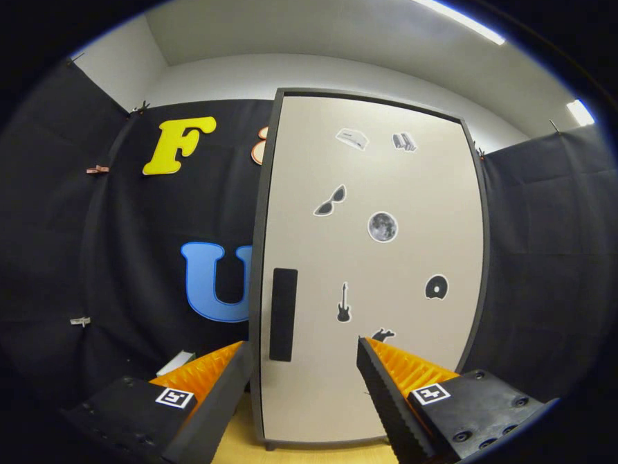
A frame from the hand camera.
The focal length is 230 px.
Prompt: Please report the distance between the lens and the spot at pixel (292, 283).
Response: approximately 11.2 inches

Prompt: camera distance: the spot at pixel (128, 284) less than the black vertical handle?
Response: no

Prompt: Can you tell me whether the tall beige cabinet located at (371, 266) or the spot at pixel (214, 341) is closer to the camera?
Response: the tall beige cabinet located at (371, 266)

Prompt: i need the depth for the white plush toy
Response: no white plush toy in view

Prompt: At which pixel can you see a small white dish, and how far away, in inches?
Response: can't see any small white dish

